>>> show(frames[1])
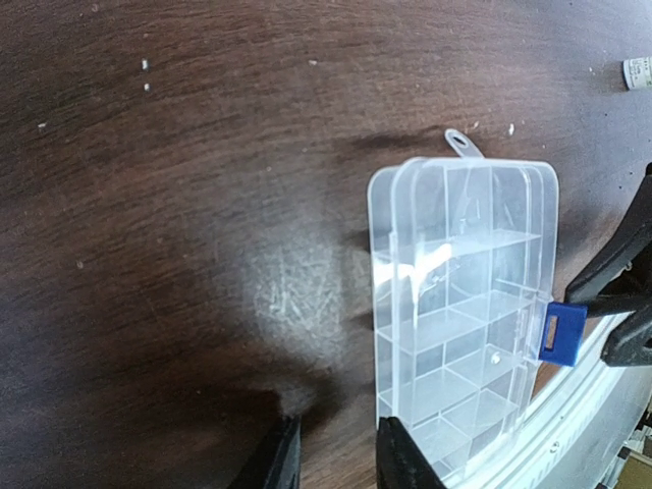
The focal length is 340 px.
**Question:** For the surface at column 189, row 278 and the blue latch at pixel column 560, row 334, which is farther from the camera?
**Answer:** the blue latch at pixel column 560, row 334

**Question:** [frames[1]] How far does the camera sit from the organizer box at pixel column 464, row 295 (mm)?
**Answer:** about 109 mm

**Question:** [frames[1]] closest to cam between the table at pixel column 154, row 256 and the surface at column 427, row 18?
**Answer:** the table at pixel column 154, row 256

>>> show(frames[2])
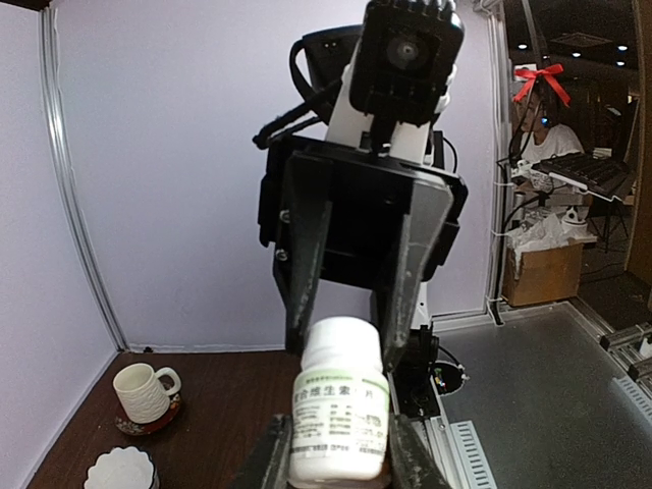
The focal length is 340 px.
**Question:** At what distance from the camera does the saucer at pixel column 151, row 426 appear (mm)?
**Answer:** about 539 mm

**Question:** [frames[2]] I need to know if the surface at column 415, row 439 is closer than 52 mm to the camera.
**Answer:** no

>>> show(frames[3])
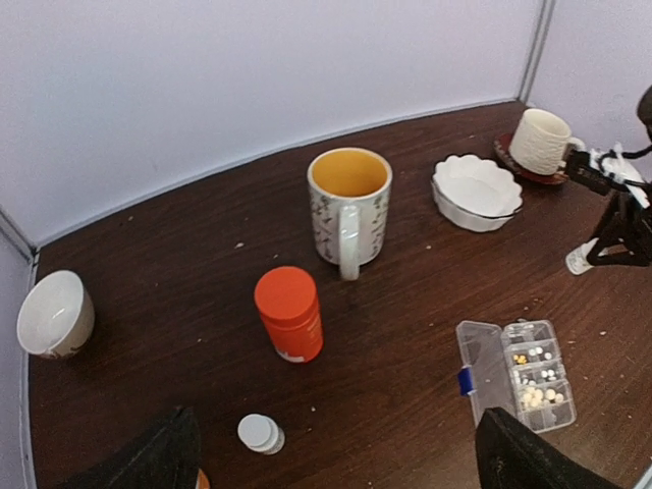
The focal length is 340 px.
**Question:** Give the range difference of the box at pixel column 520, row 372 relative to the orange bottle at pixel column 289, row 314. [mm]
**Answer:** about 55 mm

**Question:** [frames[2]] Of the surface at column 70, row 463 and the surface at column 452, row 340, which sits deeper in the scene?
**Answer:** the surface at column 452, row 340

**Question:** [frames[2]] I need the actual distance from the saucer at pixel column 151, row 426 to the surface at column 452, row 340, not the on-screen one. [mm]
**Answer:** about 662 mm

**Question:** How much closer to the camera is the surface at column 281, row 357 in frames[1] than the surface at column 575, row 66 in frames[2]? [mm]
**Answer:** 2775 mm

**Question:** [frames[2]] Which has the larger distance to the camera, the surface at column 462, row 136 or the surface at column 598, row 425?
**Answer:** the surface at column 462, row 136

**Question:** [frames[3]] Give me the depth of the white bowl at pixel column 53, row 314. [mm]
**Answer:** about 340 mm

